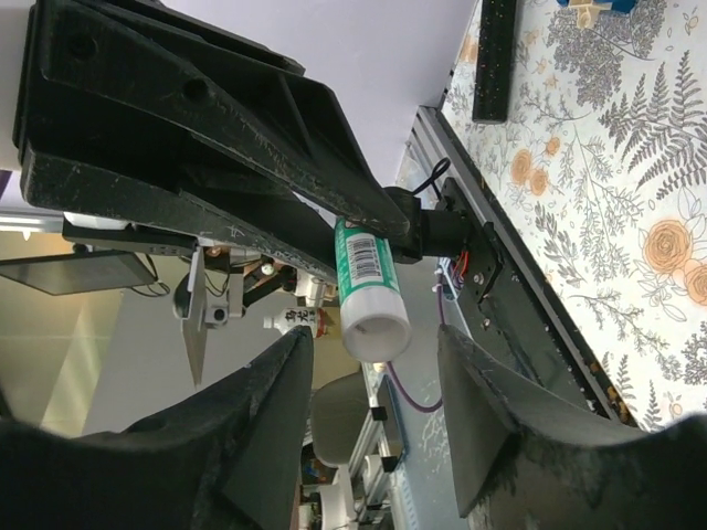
the surface at column 178, row 98-to-surface at column 221, row 33 depth gap - 3.2 centimeters
the surface at column 227, row 39 camera distance - 18.6 centimeters
less depth (the surface at column 197, row 64 vs the surface at column 44, row 370) - The surface at column 197, row 64
estimated 3D distance, the surface at column 25, row 225 to the surface at column 178, row 98 - 88.1 centimeters
the surface at column 25, row 225 z distance from camera - 86.4 centimeters
spatial distance the surface at column 44, row 370 to the surface at column 197, row 64 - 383.2 centimeters
